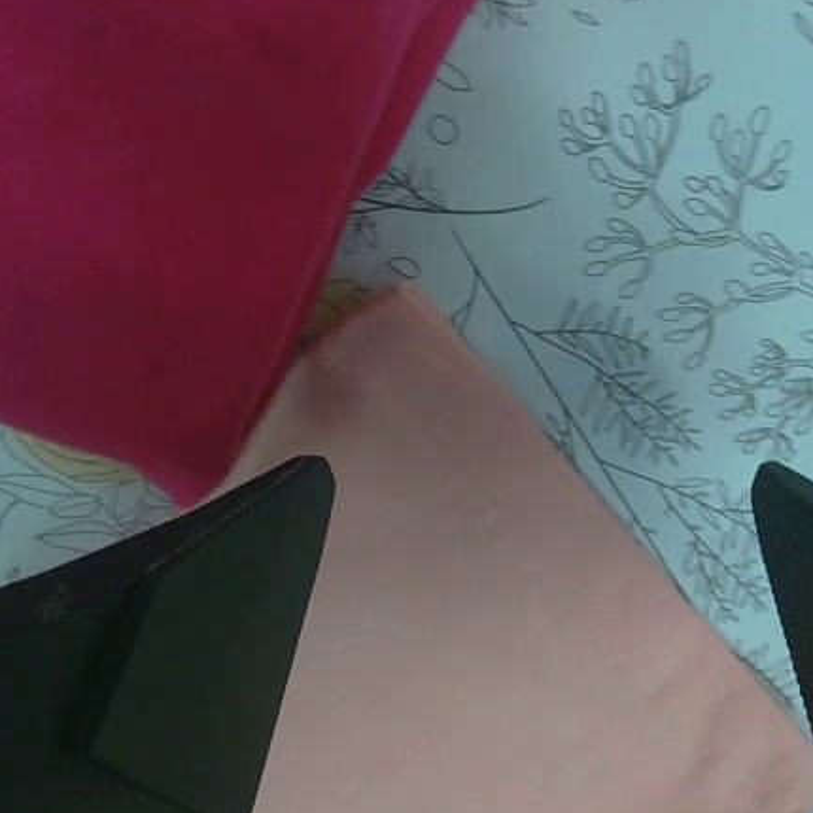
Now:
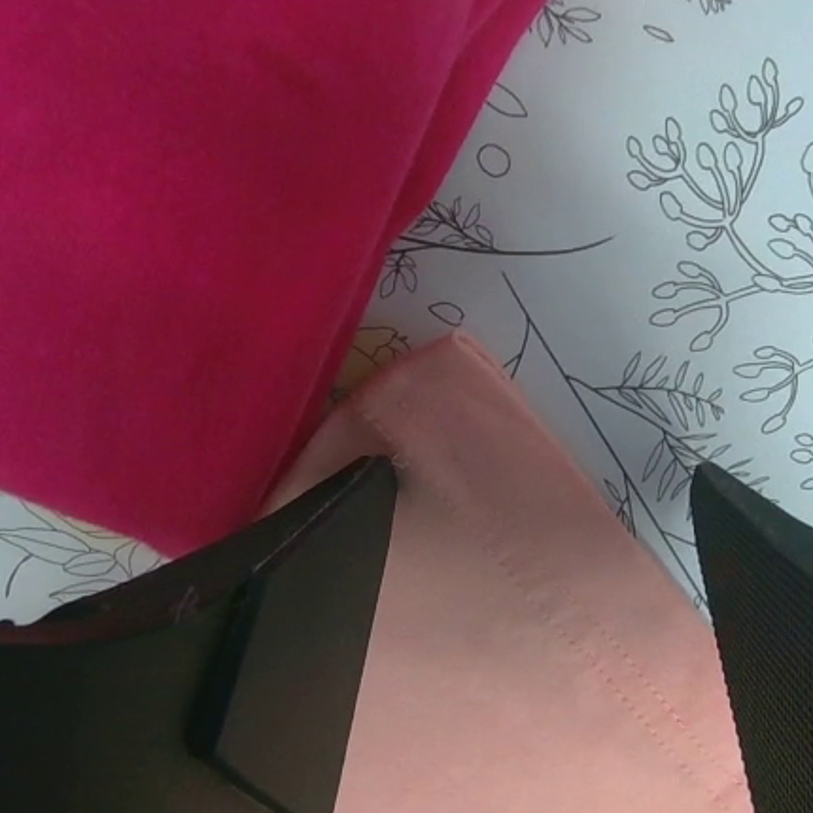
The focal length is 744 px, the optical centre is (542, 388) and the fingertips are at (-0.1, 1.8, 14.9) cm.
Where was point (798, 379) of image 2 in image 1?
[713, 321]
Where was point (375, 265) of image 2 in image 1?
[338, 228]
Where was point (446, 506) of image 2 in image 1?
[401, 444]
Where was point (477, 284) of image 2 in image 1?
[430, 241]
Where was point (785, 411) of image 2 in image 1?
[703, 350]
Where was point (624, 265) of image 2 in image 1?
[560, 223]
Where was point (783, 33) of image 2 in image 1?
[692, 18]
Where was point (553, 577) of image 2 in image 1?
[503, 510]
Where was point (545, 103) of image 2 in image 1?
[487, 78]
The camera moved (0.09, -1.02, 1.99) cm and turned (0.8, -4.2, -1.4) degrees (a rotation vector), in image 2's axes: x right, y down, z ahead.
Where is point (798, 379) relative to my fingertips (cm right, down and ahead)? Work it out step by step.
Same point in image 1: (713, 321)
Lens distortion: small
Without the rotation = (713, 321) rotated by (-0.8, 4.2, 1.4) degrees = (773, 335)
Disparity in y = 335 - 379 = -44 px
Pixels from centre = 335 - 388 = -53 px
Depth = (focal length * move down - pixels from centre * move ahead) / disparity = (744 * (-1.02) - (-53) * 1.99) / (-44) = (-758.88 - (-105.47)) / (-44) = -653.41 / (-44) = 14.9 cm
Right of the camera = (x - centre x) * depth / focal length = (798 - 542) * 14.9 / 744 = 5.1 cm
Down from the camera = (y - centre y) * depth / focal length = (379 - 388) * 14.9 / 744 = -0.2 cm
From the fingertips = (right, down, depth) - fingertips = (5.1, -0.2, 14.9) - (-0.1, 1.8, 14.9) = (5.2, -2.0, 0.0) cm
Would the fingertips close on that exact spot? no
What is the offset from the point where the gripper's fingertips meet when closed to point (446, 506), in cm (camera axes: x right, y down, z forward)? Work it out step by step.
Same point in image 1: (401, 444)
Lens distortion: small
Without the rotation = (401, 444) rotated by (-0.8, 4.2, 1.4) degrees = (455, 451)
Disparity in y = 451 - 506 = -55 px
Pixels from centre = 451 - 388 = 63 px
Depth = (focal length * move down - pixels from centre * move ahead) / disparity = (744 * (-1.02) - 63 * 1.99) / (-55) = (-758.88 - 125.37) / (-55) = -884.25 / (-55) = 16.1 cm
Right of the camera = (x - centre x) * depth / focal length = (446 - 542) * 16.1 / 744 = -2.1 cm
Down from the camera = (y - centre y) * depth / focal length = (506 - 388) * 16.1 / 744 = 2.6 cm
From the fingertips = (right, down, depth) - fingertips = (-2.1, 2.6, 16.1) - (-0.1, 1.8, 14.9) = (-2.0, 0.8, 1.2) cm
Would the fingertips close on that exact spot? maybe
